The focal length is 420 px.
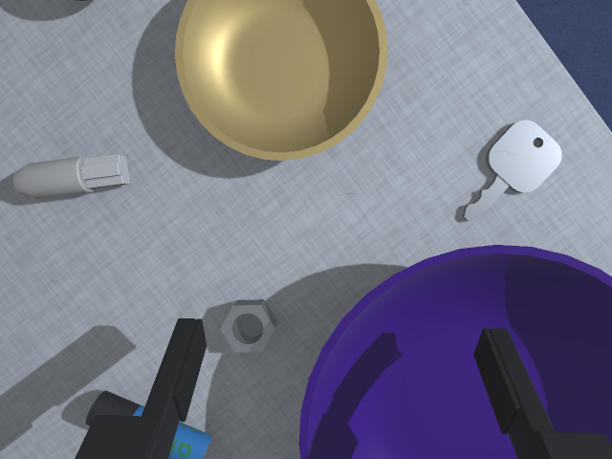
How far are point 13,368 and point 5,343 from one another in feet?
0.04

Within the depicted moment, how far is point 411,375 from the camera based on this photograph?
0.577 feet

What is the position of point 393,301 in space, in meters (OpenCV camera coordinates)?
(0.033, 0.027, 0.159)

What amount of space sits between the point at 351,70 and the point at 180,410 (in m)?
0.14

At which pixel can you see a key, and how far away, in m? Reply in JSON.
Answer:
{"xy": [516, 164], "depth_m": 0.170}

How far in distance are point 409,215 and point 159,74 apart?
0.12 m

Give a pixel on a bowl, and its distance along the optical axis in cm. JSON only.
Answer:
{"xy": [427, 367], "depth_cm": 17.5}

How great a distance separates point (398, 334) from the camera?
172 mm

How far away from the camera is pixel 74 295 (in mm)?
183

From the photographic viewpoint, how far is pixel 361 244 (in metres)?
0.18

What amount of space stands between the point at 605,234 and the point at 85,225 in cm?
21.7

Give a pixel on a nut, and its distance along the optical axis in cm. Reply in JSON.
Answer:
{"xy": [243, 339], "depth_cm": 17.5}

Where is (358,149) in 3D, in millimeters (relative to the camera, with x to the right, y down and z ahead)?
(21, -33, 175)

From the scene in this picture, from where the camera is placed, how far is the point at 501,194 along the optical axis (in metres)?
0.17

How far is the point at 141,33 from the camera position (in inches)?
6.89

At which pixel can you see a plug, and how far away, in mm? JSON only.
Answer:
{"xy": [71, 176], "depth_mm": 165}

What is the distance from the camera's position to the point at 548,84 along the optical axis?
0.17 meters

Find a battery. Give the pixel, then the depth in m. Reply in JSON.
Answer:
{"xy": [185, 435], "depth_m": 0.174}

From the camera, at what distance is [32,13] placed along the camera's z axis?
17.6 centimetres
